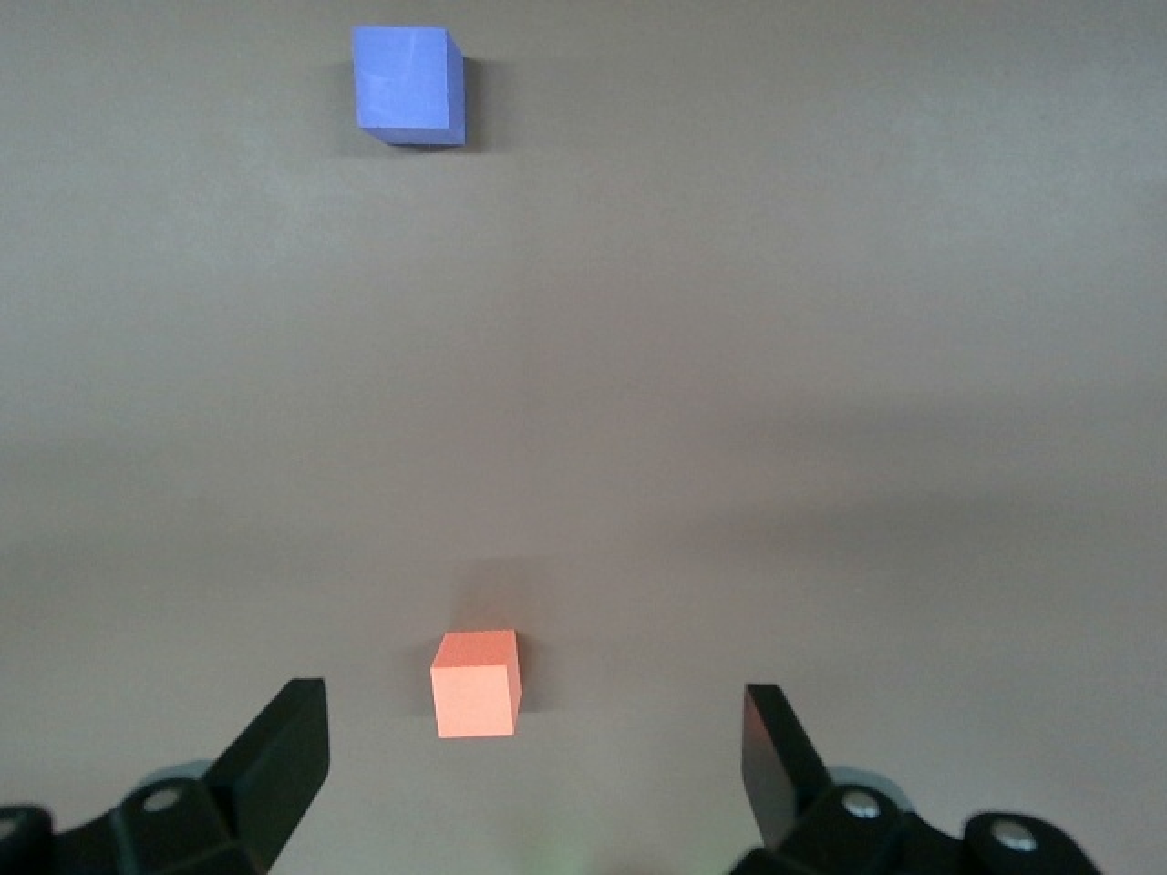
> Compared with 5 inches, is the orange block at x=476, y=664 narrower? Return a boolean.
true
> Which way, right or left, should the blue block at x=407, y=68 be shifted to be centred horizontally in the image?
right
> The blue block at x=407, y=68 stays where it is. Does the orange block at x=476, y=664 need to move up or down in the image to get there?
up
